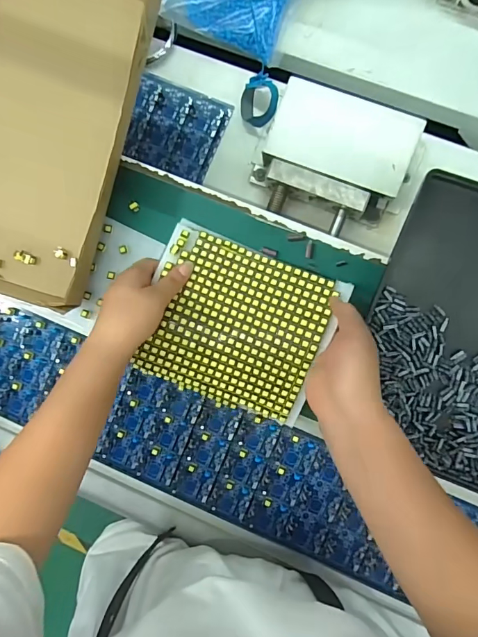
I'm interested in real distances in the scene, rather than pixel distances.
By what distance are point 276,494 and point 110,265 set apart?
0.34 meters

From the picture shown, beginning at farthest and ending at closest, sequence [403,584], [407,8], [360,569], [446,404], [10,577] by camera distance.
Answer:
[407,8] → [360,569] → [446,404] → [403,584] → [10,577]

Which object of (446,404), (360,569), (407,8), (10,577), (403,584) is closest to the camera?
(10,577)

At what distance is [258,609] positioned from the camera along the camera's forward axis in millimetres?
293

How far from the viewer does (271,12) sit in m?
0.55

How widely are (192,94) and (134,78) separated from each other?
0.599ft

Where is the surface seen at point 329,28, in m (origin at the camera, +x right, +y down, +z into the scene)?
(0.127, -0.405, 0.569)

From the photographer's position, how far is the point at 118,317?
37.3 cm

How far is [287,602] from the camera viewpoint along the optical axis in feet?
1.00

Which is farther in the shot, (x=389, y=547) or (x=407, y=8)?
(x=407, y=8)

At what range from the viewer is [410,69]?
57.4cm

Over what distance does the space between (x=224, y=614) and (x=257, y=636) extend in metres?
0.03

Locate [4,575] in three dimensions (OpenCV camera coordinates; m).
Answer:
(-0.160, 0.176, 0.278)

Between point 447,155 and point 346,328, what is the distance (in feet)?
1.20

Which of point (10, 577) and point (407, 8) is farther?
point (407, 8)

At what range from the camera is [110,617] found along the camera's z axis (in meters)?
0.39

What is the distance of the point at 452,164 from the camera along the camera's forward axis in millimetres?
565

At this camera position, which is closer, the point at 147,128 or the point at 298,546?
the point at 298,546

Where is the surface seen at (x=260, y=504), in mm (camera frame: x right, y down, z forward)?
(26, 225, 491)

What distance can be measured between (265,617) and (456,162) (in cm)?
58.2

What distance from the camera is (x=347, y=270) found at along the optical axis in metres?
0.46

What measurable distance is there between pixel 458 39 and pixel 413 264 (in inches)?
14.86

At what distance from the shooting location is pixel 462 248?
0.40 meters
